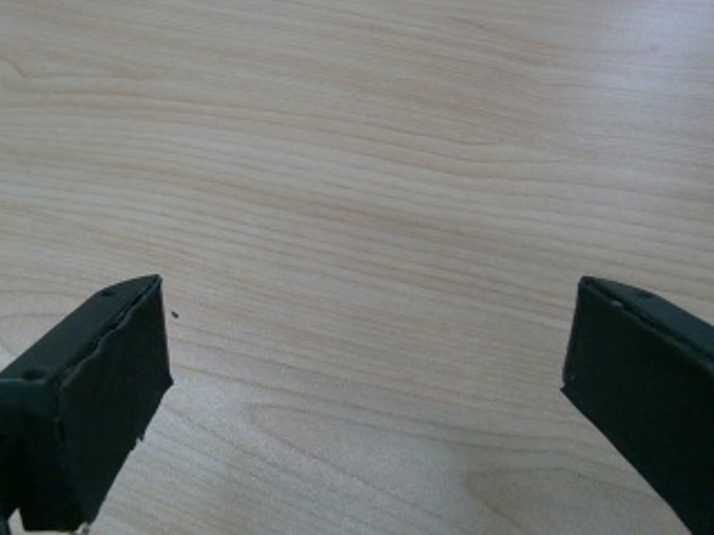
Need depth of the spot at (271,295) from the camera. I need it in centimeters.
15.1 cm
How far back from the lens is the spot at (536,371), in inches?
5.4 in
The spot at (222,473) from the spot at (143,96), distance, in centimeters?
16.9 cm
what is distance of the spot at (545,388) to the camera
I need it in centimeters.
13.5 cm
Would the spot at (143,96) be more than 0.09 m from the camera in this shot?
yes
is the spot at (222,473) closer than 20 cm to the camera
yes
